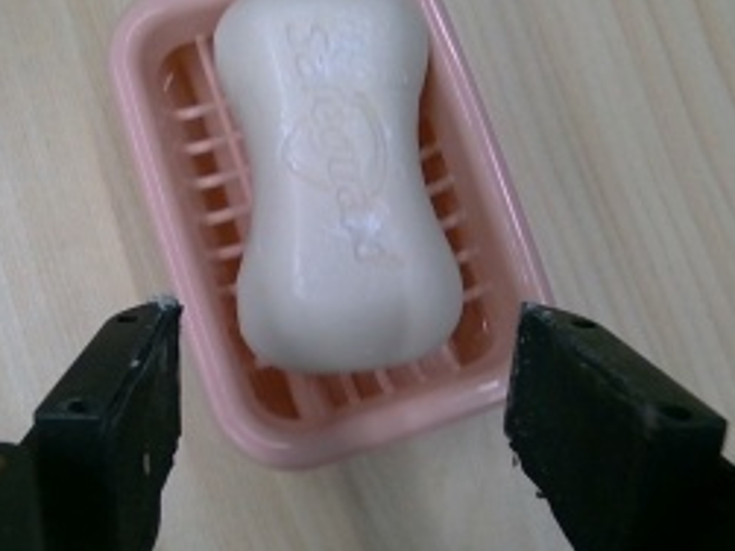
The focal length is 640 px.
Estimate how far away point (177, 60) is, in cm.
15.8
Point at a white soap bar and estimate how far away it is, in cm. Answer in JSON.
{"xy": [349, 276], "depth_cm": 13.3}
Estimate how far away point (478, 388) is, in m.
0.15
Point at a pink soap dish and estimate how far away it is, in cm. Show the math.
Pixel: (303, 420)
Endpoints: (164, 252), (492, 143)
Size in the image = √((492 − 164)² + (252 − 143)²) = 346 px
Actual size ≈ 8.4 cm
Distance = focal length × actual size / size in the image = 640 × 8.4 / 346 = 15.5 cm
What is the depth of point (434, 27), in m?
0.16
